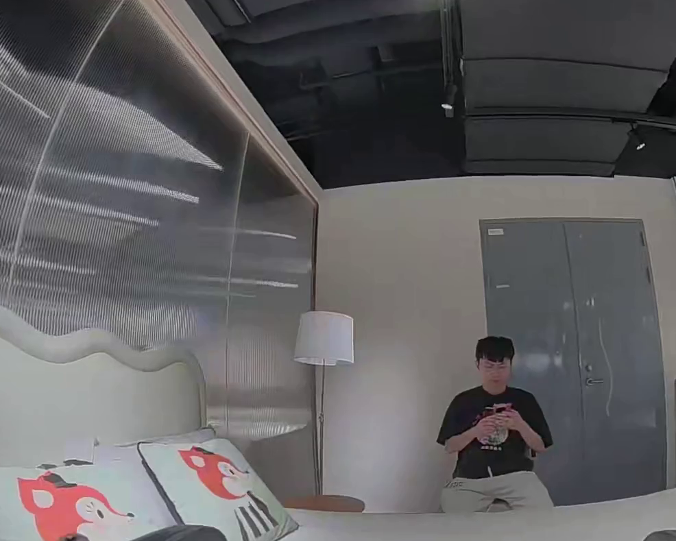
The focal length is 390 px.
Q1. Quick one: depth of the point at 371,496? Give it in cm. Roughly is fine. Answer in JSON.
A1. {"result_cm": 261}

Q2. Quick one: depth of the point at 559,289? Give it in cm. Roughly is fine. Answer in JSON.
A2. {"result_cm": 271}

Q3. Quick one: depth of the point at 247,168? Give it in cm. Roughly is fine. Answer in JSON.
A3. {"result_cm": 244}

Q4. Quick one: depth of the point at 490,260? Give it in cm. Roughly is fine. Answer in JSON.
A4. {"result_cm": 296}

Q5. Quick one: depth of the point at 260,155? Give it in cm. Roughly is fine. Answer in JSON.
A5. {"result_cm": 261}

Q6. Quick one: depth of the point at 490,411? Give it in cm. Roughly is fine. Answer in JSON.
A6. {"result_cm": 168}

